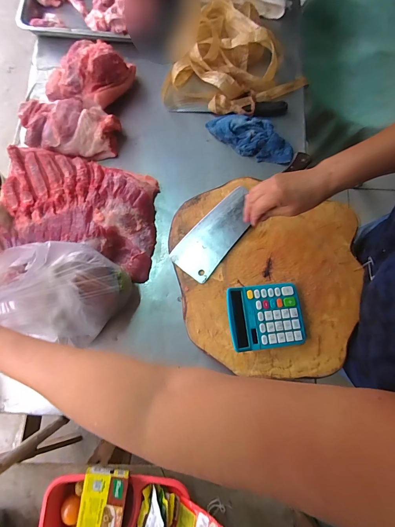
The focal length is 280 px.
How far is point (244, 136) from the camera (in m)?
0.700
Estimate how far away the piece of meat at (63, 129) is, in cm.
70.3
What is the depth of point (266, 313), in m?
0.509
